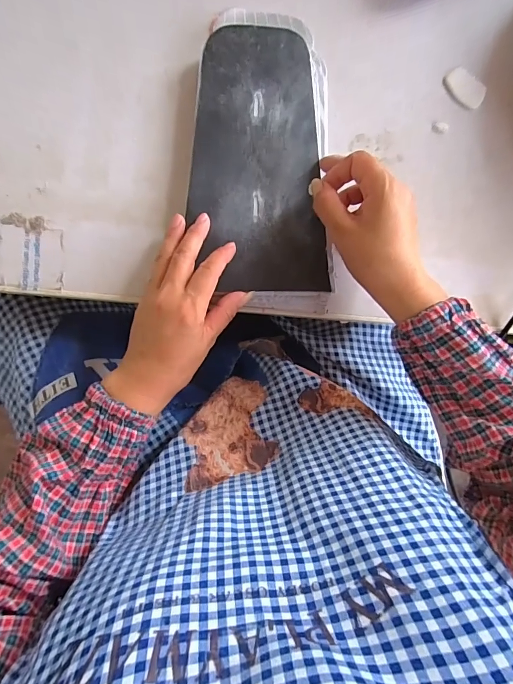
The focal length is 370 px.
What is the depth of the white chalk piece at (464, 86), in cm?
38.4
